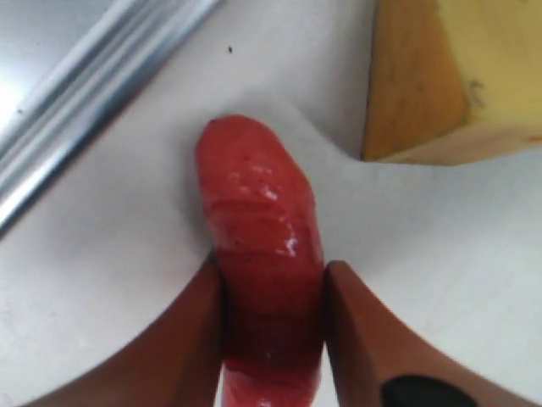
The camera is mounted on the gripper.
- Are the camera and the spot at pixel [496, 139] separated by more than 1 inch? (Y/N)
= Y
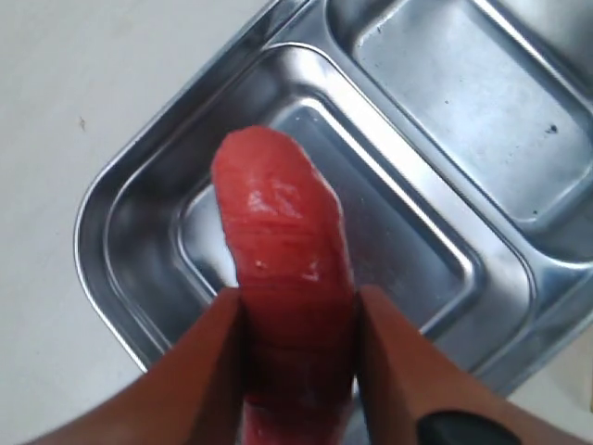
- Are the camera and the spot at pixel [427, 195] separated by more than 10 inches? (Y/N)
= N
